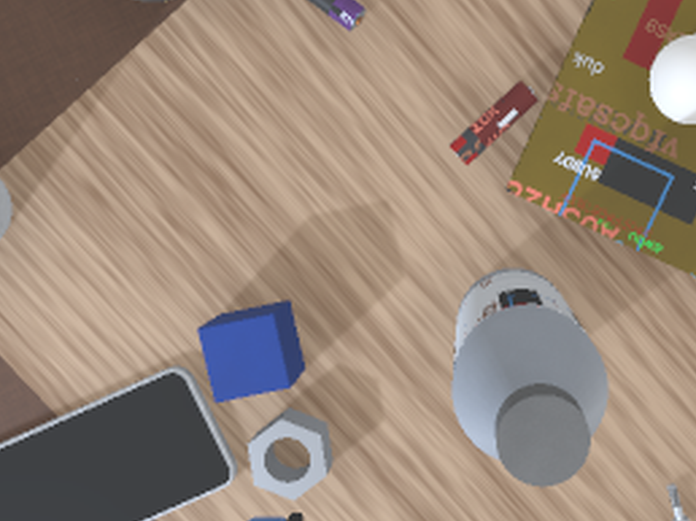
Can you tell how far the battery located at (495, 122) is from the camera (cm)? 41.3 cm from the camera.
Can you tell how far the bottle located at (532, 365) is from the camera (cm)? 28.2 cm from the camera.
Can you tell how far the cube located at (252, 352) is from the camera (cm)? 42.1 cm from the camera.
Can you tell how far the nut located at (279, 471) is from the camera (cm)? 45.7 cm from the camera.
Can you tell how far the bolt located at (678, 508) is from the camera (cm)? 43.2 cm from the camera.
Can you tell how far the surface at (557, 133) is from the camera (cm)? 40.8 cm from the camera.
